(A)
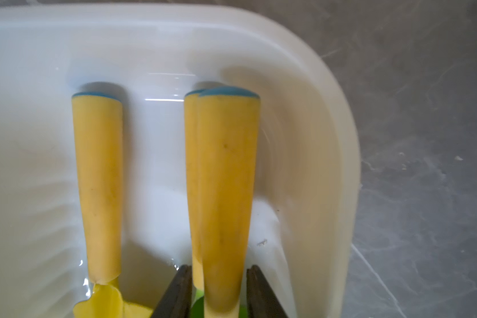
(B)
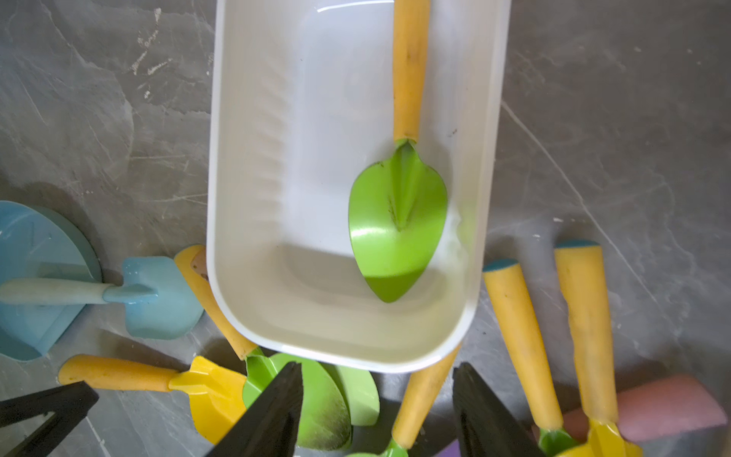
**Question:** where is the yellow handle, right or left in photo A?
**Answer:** left

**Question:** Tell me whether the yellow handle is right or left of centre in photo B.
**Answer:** right

